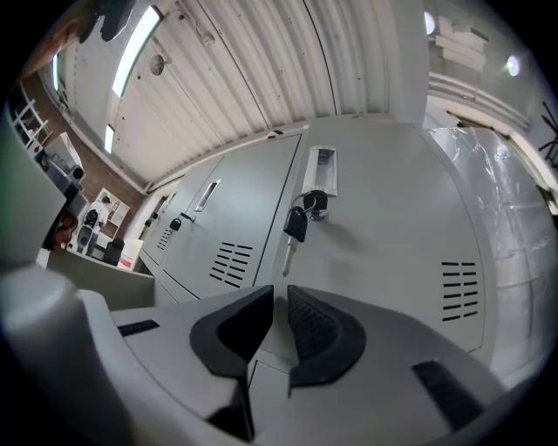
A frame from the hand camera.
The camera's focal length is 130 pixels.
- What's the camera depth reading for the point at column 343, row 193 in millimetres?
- 159 mm.
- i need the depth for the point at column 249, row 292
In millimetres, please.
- 92 mm.
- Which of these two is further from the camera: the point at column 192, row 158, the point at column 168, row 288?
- The point at column 192, row 158.
